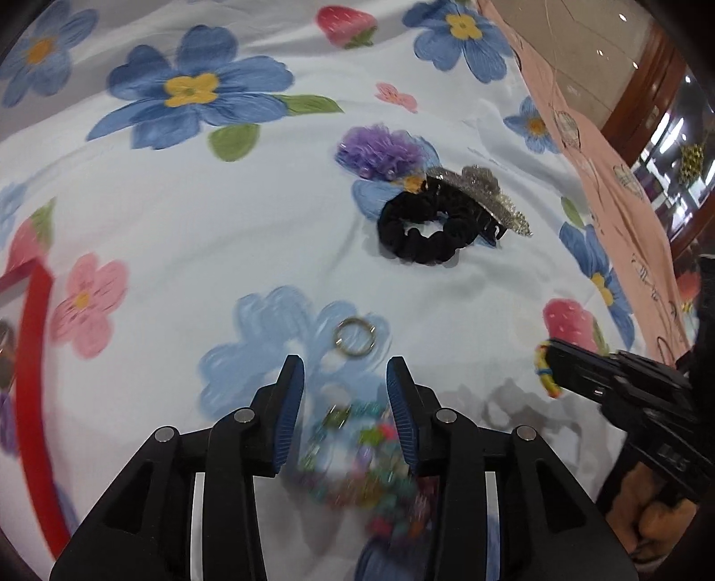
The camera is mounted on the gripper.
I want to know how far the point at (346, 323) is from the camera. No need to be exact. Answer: about 159mm
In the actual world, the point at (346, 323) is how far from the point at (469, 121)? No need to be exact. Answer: about 470mm
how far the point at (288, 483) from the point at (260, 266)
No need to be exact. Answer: about 125mm
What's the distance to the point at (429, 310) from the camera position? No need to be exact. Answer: about 175mm
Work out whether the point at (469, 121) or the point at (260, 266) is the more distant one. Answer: the point at (469, 121)
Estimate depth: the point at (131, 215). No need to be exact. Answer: about 161mm
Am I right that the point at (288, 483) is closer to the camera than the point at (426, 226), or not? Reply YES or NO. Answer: YES
